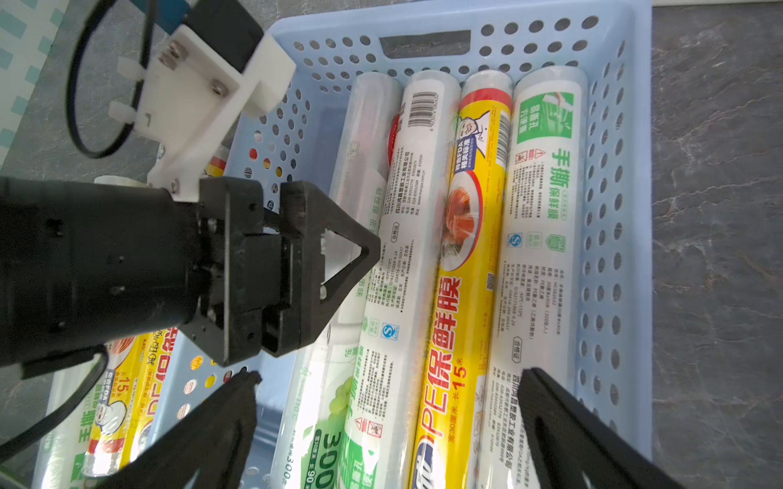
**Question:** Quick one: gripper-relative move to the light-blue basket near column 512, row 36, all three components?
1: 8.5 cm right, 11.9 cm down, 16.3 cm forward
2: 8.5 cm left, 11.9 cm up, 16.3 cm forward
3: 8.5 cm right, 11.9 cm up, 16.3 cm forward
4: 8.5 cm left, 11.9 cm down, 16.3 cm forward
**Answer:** 3: 8.5 cm right, 11.9 cm up, 16.3 cm forward

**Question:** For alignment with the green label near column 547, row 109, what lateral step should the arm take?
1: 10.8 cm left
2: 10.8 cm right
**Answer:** 2: 10.8 cm right

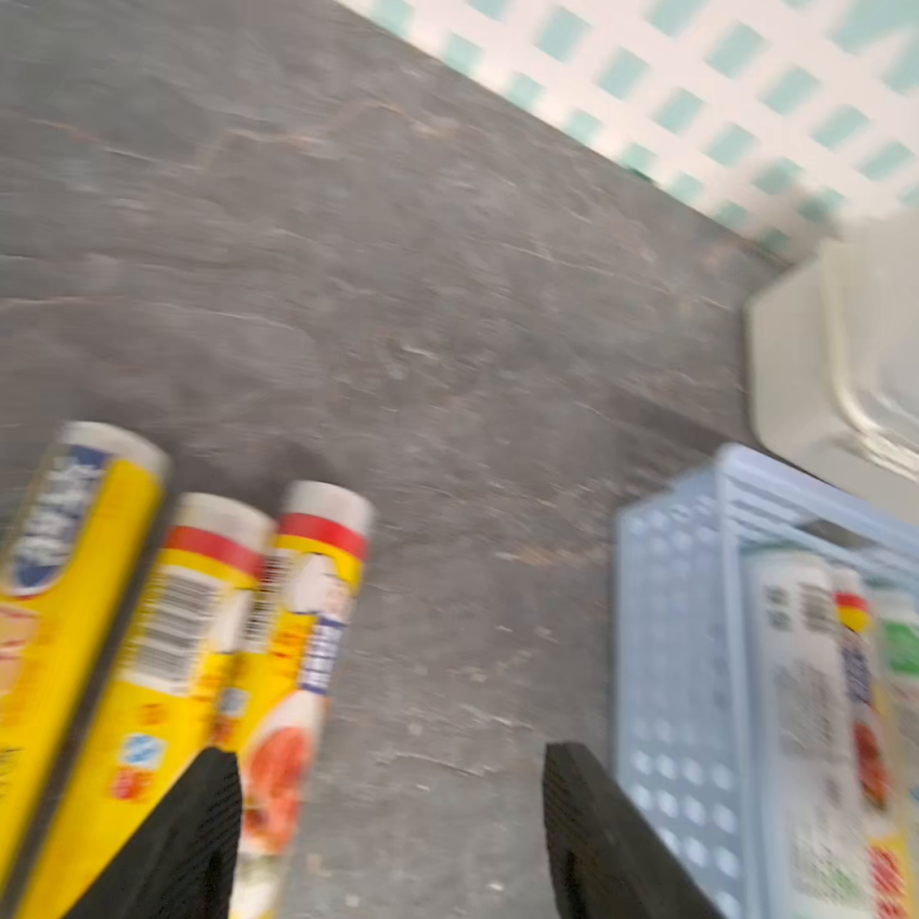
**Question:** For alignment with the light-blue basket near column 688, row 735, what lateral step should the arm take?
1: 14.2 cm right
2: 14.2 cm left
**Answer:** 1: 14.2 cm right

